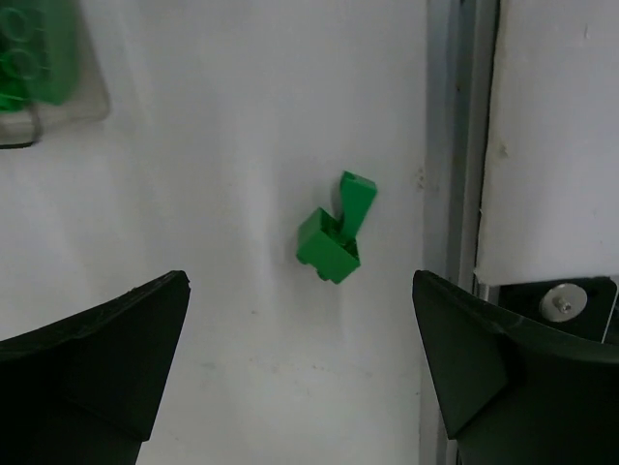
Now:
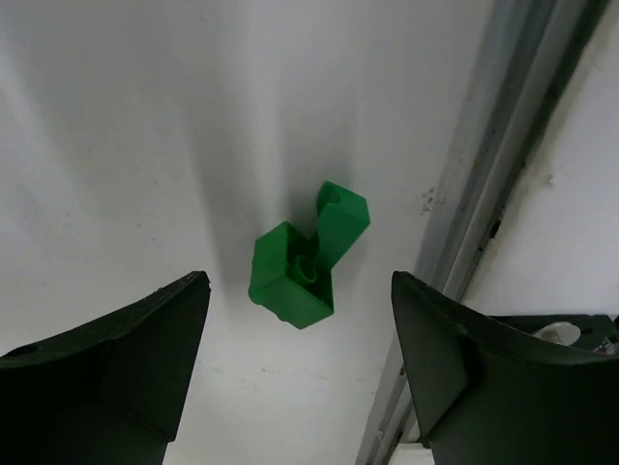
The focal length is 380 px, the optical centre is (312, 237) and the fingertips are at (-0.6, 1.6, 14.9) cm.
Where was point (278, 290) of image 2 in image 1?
[317, 243]
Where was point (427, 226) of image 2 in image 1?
[424, 200]
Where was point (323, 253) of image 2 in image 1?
[348, 223]
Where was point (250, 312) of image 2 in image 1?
[296, 295]
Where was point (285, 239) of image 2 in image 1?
[319, 214]
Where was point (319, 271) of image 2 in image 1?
[347, 241]
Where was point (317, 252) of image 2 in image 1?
[343, 225]
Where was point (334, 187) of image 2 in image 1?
[349, 173]
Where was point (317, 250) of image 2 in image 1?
[343, 223]
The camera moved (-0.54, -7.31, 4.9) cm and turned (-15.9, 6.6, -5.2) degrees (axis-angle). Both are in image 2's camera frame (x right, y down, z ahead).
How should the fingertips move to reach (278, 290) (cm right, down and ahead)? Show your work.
Match in image 1: (317, 243)
Lens distortion: small
Without the rotation = (317, 243) rotated by (15.9, -6.6, 5.2) degrees = (277, 133)
Parallax in y = 133 - 290 = -157 px
Pixels from centre = 133 - 237 = -104 px
Depth = (focal length * move down - pixels from centre * move ahead) / parallax = (380 * (-7.31) - (-104) * 4.9) / (-157) = (-2777.8 - (-509.6)) / (-157) = -2268.2 / (-157) = 14.4 cm
Right of the camera = (x - centre x) * depth / focal length = (278 - 312) * 14.4 / 380 = -1.3 cm
Down from the camera = (y - centre y) * depth / focal length = (290 - 237) * 14.4 / 380 = 2.0 cm
Offset = (right, down, depth) - fingertips = (-1.3, 2.0, 14.4) - (-0.6, 1.6, 14.9) = (-0.7, 0.4, -0.5) cm
Is that point where the fingertips would close? yes
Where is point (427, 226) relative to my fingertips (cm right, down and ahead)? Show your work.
Match in image 1: (424, 200)
Lens distortion: small
Without the rotation = (424, 200) rotated by (15.9, -6.6, 5.2) degrees = (391, 99)
Parallax in y = 99 - 226 = -127 px
Pixels from centre = 99 - 237 = -138 px
Depth = (focal length * move down - pixels from centre * move ahead) / parallax = (380 * (-7.31) - (-138) * 4.9) / (-127) = (-2777.8 - (-676.2)) / (-127) = -2101.6 / (-127) = 16.5 cm
Right of the camera = (x - centre x) * depth / focal length = (427 - 312) * 16.5 / 380 = 5.0 cm
Down from the camera = (y - centre y) * depth / focal length = (226 - 237) * 16.5 / 380 = -0.5 cm
Offset = (right, down, depth) - fingertips = (5.0, -0.5, 16.5) - (-0.6, 1.6, 14.9) = (5.6, -2.1, 1.6) cm
Is that point where the fingertips would close? no
